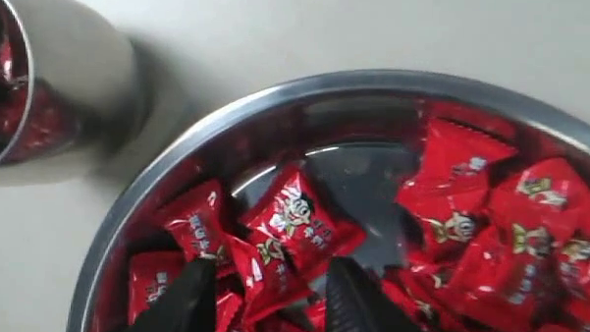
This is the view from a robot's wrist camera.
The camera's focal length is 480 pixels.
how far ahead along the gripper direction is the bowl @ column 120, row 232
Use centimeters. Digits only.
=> 5.8
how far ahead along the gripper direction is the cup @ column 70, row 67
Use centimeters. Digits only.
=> 5.6
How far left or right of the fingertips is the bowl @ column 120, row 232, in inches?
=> left 2.2
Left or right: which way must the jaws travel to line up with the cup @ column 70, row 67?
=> left
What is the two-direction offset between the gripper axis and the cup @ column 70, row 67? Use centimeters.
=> left 6.4 and up 4.6
